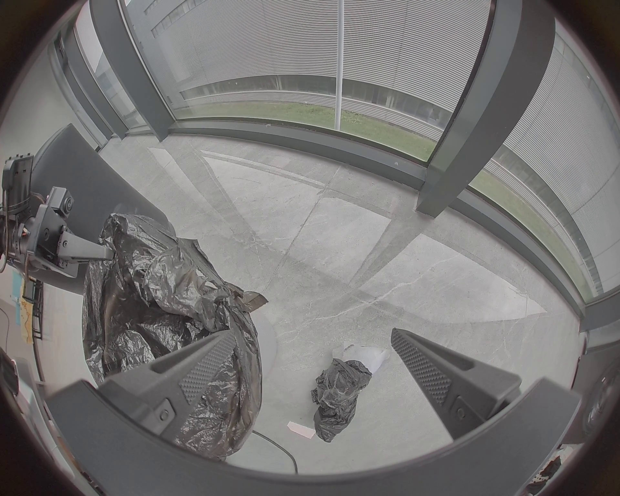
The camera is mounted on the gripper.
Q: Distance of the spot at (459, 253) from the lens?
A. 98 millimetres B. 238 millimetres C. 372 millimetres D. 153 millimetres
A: C.
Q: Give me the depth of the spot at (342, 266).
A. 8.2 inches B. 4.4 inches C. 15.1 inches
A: C.
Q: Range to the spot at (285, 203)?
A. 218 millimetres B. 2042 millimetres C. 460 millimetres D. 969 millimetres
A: C.
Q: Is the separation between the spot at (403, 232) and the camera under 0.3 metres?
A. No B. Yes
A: A.
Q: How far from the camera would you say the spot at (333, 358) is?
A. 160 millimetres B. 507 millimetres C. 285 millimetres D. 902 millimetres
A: C.
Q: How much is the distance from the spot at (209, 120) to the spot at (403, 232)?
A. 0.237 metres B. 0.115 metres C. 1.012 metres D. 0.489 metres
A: C.
